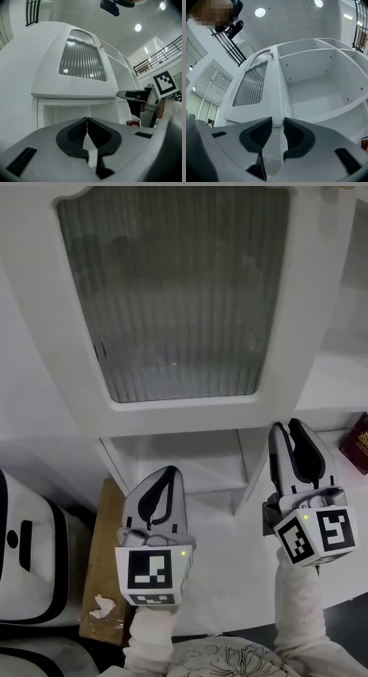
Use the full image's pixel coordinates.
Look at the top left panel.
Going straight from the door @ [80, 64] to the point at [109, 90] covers 14.4cm.
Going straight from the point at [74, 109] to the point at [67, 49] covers 34.7cm.
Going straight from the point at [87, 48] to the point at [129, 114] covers 97.6cm.
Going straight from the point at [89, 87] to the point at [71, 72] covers 7.1cm.
